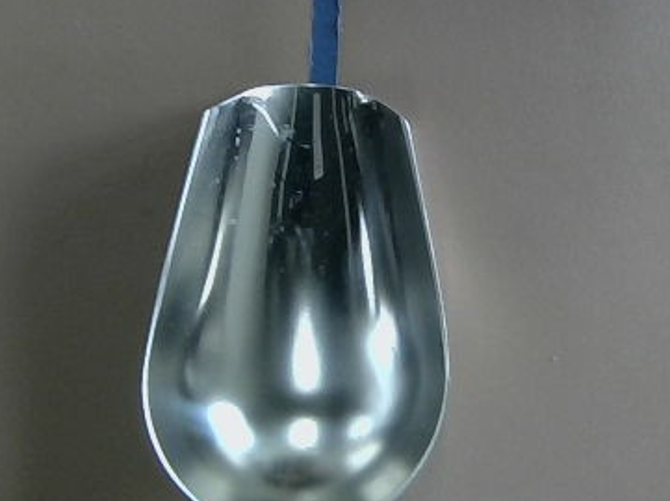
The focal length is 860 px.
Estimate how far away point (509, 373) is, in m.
0.312
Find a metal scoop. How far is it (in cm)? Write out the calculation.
Pixel: (299, 333)
Edge pixels: (145, 357), (446, 357)
Apparent span = 446 - 145 = 301 px
Physical span ≈ 9.8 cm
Distance from the camera = focal length * physical span / apparent span = 860 * 9.8 / 301 = 28.0 cm
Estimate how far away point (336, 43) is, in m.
0.307
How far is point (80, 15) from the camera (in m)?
0.308
